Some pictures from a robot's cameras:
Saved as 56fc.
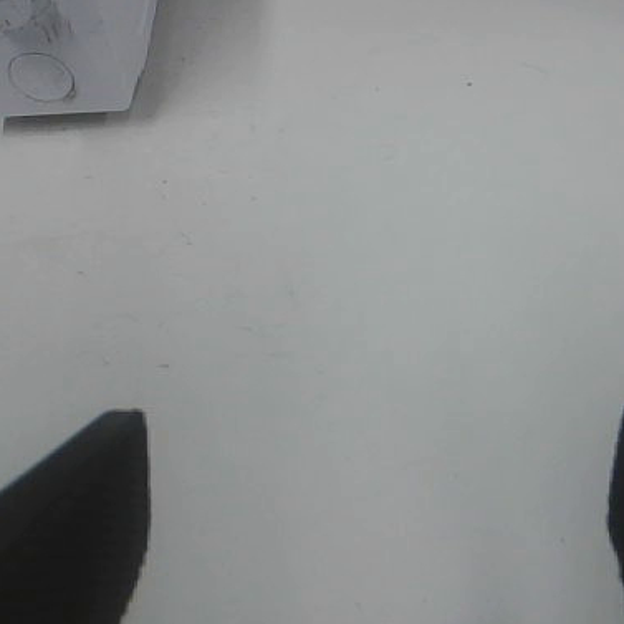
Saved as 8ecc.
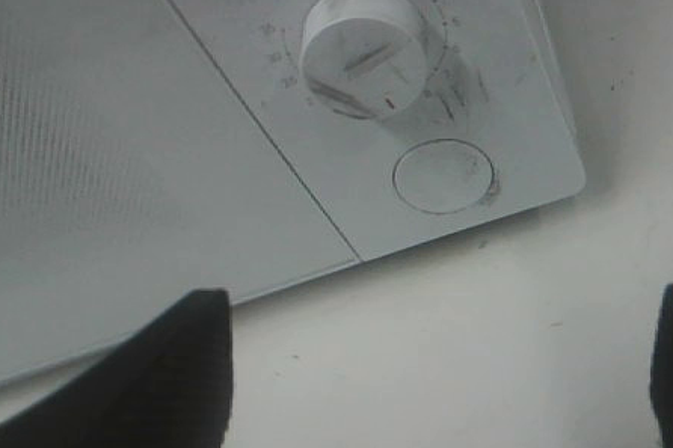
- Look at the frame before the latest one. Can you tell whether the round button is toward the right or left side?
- left
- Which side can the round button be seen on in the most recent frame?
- right
